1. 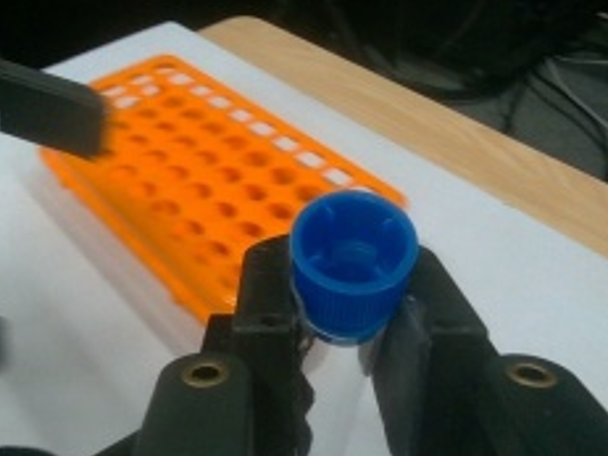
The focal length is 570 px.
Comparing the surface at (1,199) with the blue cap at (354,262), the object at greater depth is the surface at (1,199).
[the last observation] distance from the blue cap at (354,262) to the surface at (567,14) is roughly 1968 mm
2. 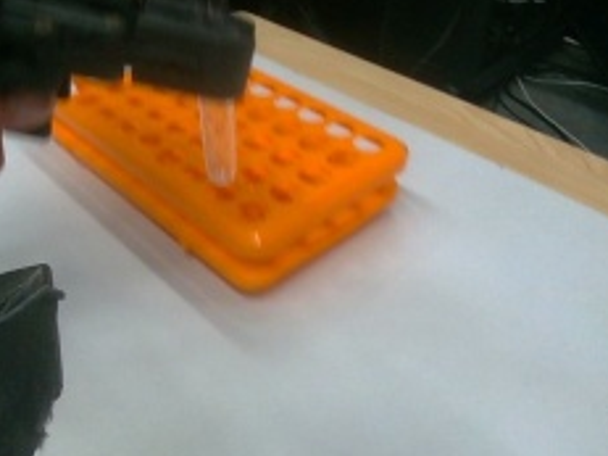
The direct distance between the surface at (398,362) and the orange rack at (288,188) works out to 104 mm.
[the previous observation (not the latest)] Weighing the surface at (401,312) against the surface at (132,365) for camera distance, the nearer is the surface at (401,312).
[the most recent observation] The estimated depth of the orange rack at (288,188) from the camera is 300 mm.
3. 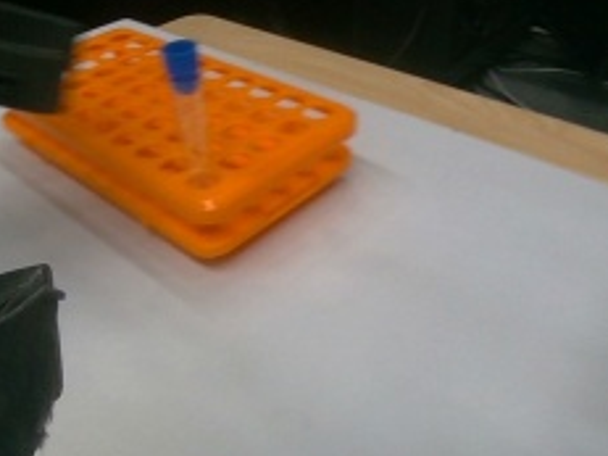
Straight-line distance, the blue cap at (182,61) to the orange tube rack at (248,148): 74 mm.
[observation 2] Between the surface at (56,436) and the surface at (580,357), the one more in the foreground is the surface at (56,436).
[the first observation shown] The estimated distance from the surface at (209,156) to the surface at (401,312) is 283 mm.
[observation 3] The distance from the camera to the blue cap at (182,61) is 245 mm.
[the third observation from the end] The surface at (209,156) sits 353 mm from the camera.
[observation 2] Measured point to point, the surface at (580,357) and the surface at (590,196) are 174 mm apart.
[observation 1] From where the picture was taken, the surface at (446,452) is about 81 mm away.
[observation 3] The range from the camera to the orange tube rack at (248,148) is 310 mm.
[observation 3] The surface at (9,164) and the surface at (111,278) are 157 mm apart.
